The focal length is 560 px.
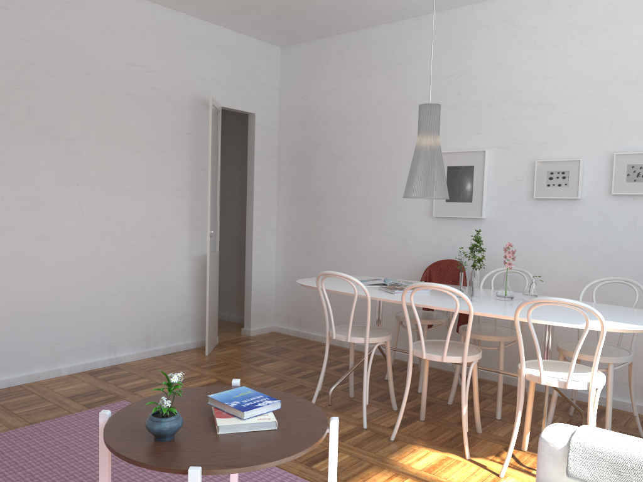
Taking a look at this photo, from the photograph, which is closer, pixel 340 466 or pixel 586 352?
pixel 340 466

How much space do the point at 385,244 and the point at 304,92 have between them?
175 cm

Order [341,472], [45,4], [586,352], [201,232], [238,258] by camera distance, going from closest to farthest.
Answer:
[341,472]
[586,352]
[45,4]
[201,232]
[238,258]

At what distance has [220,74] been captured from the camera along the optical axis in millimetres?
5068

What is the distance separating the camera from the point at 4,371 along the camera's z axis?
382 cm

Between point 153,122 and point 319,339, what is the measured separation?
8.22 feet

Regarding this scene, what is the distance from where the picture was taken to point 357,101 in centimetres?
505

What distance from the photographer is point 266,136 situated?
5.56 meters

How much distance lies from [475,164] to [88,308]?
317 cm

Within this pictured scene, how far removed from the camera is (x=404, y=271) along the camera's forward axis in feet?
15.7

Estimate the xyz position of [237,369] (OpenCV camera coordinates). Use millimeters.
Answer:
(-665, 941, 4414)

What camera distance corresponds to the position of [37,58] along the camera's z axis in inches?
151

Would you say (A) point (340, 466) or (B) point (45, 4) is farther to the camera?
(B) point (45, 4)

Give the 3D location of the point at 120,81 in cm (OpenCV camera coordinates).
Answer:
(-156, -132, 433)

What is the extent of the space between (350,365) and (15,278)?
7.80 ft

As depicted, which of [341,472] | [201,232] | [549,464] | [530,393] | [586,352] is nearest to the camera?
[549,464]

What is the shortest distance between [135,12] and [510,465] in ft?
13.6

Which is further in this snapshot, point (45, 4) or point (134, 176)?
point (134, 176)

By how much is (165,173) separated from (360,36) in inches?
83.5

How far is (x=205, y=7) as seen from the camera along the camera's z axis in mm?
4555

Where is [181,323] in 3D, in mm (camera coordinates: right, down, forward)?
(-1236, 645, 4927)

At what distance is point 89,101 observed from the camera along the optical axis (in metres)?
4.14

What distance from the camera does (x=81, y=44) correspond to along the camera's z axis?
4.07 metres
